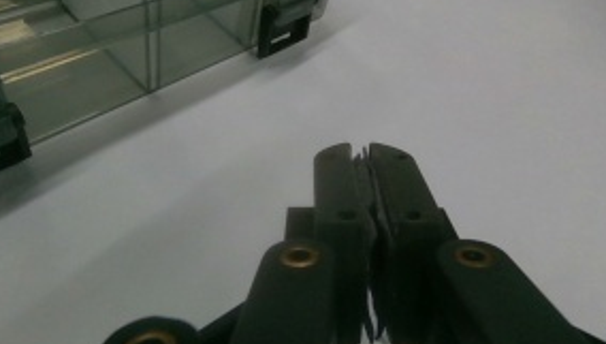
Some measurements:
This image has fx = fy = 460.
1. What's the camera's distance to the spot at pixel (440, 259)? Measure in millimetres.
71mm.
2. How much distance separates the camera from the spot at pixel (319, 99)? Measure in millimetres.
191mm.
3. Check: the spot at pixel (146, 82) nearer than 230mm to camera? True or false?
True.
